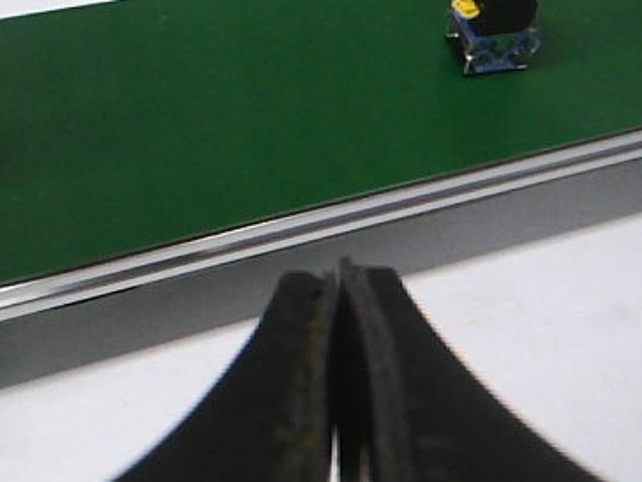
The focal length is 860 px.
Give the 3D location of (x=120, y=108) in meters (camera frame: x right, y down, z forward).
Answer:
(-0.088, -0.058, 0.378)

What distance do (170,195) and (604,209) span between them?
0.225 metres

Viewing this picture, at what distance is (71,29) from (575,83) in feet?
0.786

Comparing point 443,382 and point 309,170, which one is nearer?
point 443,382

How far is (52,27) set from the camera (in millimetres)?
405

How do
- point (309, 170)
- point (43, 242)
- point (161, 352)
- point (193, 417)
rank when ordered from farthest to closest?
point (161, 352) → point (309, 170) → point (43, 242) → point (193, 417)

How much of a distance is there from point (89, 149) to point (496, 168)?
0.174 m

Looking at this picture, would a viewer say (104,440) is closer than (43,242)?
No

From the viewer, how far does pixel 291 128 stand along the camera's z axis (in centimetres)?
37.6

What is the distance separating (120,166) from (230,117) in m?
0.052

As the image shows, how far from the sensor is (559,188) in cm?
45.1

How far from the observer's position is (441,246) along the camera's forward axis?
1.407 feet

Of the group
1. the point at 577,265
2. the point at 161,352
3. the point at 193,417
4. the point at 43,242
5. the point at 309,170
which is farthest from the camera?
the point at 577,265

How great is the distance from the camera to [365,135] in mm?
375

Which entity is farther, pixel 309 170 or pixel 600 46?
pixel 600 46

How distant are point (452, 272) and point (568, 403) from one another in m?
0.078

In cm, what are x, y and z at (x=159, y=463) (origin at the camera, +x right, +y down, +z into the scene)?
(-1.3, 1.8, 7.5)

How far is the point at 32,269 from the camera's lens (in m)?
0.331

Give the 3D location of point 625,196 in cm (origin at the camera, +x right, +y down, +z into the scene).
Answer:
(15.7, -2.3, 44.8)

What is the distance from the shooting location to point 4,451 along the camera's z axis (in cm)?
36.4

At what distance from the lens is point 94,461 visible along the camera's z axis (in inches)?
14.27

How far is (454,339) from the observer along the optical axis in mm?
400

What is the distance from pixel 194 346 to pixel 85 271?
0.077 metres
